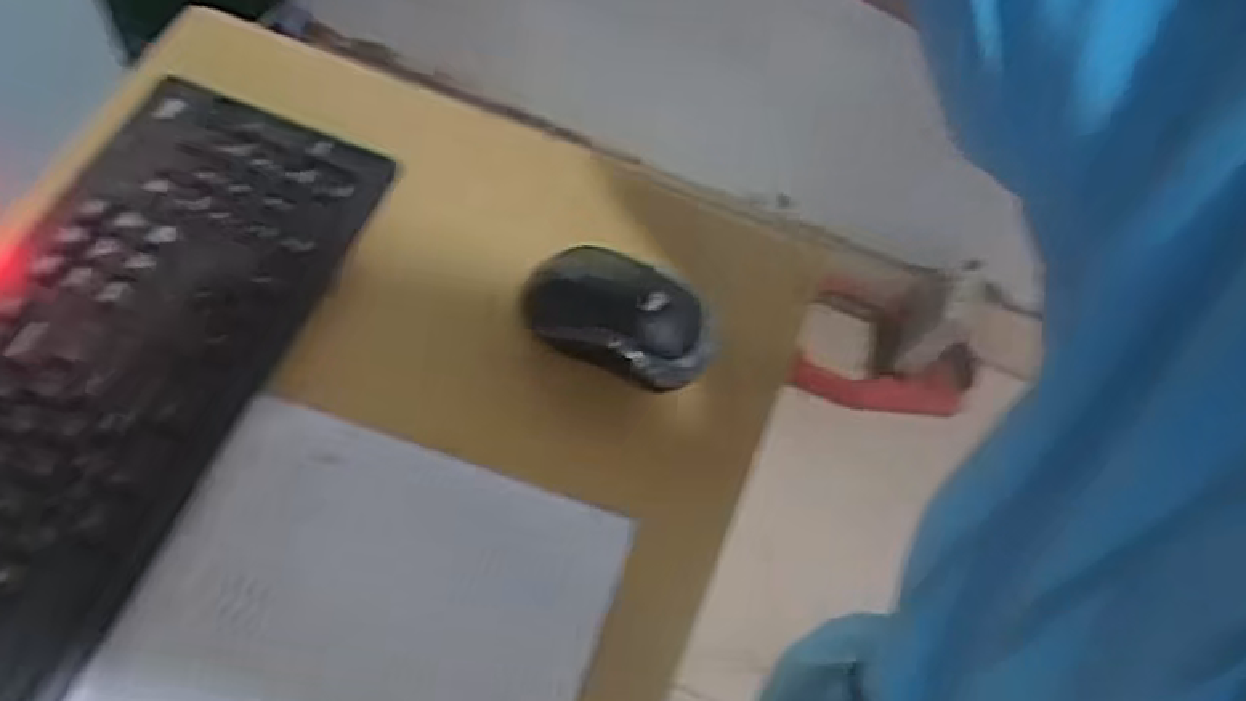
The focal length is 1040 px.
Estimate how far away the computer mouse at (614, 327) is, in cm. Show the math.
Opposite edges: (527, 277), (709, 354)
True span ≈ 9.4 cm
Span in the image = √((709 − 527)² + (354 − 277)²) = 198 px
Distance = focal length × true span ÷ span in the image = 1040 × 9.4 ÷ 198 = 49.4 cm
